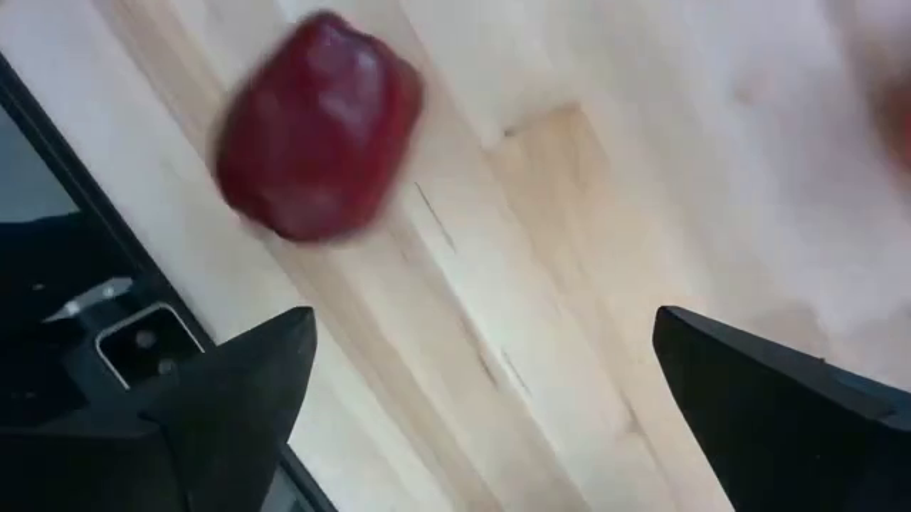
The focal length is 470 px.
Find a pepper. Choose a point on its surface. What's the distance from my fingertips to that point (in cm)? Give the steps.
Where the fingertips would meet: at (500, 336), depth: about 10.9 cm
Pepper: at (316, 127), depth: about 15.5 cm
Forward = object depth - fingertip depth = 15.5 - 10.9 = 4.6 cm
Right of the fingertips: about -5.7 cm
Down from the fingertips: about -6.2 cm
Distance = sqrt(forward^2 + right^2 + down^2) = sqrt(4.6^2 + (-5.7)^2 + (-6.2)^2) = 9.6 cm
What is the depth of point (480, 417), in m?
0.24
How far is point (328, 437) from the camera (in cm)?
26.7
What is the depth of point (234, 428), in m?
0.07
